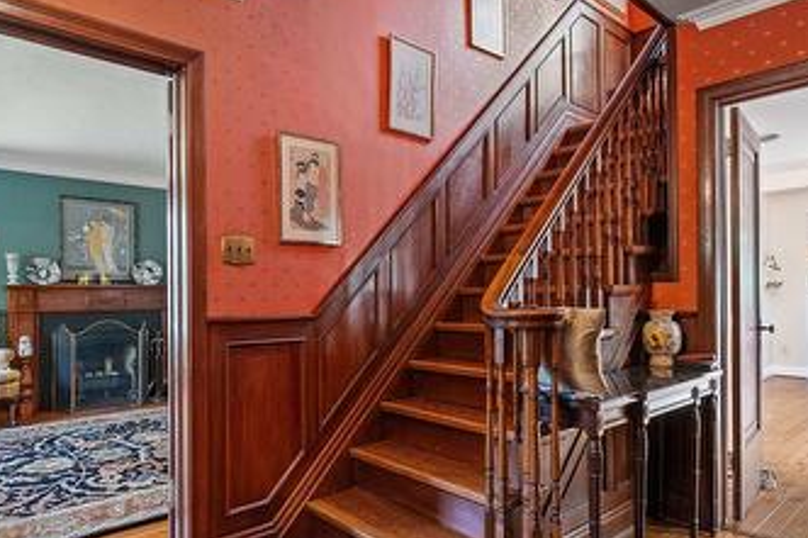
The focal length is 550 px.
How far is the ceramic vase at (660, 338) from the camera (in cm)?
252.0
